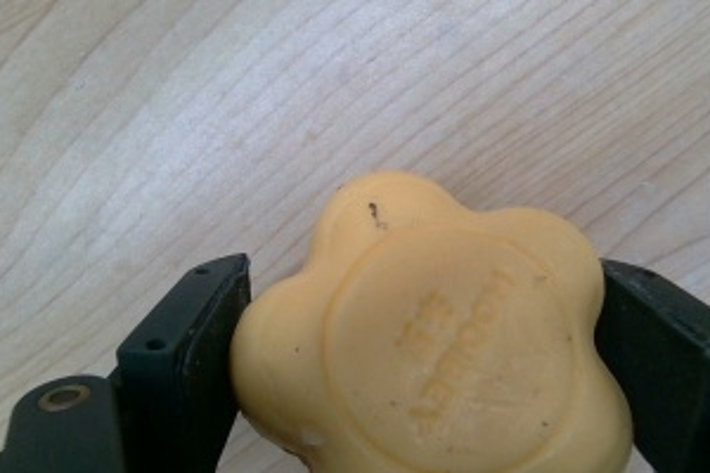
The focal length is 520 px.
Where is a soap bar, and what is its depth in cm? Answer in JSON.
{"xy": [422, 377], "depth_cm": 6.8}
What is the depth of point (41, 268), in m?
0.130
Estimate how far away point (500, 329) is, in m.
0.068
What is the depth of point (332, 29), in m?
0.120
